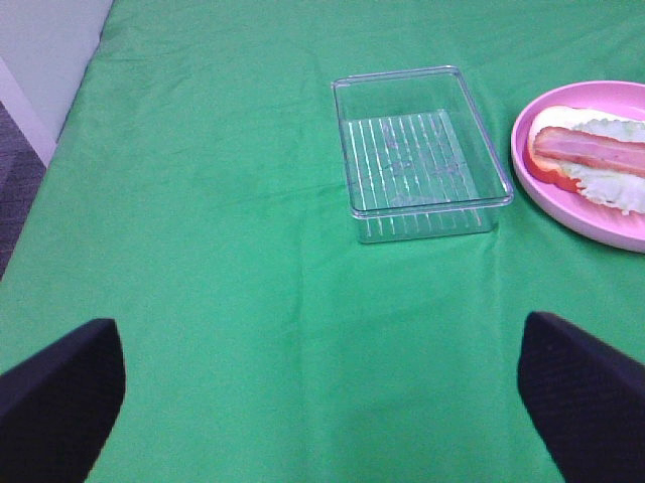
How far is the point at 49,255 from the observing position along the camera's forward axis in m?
0.457

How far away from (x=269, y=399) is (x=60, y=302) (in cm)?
20.2

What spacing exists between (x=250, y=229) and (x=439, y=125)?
23.5cm

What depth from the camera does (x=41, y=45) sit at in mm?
548

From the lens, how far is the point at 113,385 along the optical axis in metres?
0.115

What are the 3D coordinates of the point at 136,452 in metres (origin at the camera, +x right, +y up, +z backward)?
(-0.126, -0.160, -0.345)

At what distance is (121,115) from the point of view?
0.578 meters

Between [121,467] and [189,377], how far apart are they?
71 millimetres

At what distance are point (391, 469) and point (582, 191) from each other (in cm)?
28.1

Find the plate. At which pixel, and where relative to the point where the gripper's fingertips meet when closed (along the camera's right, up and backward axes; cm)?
(606,226), offset (23.1, 2.6, -28.5)

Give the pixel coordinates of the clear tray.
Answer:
(419, 150)

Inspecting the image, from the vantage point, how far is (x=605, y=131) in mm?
471

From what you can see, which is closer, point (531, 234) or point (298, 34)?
point (531, 234)

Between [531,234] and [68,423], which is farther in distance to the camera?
[531,234]

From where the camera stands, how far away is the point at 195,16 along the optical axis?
0.709 m

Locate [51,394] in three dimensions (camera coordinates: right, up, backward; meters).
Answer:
(-0.049, -0.032, -0.091)

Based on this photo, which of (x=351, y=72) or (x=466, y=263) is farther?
(x=351, y=72)

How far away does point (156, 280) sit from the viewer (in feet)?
1.416

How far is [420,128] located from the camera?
534 millimetres
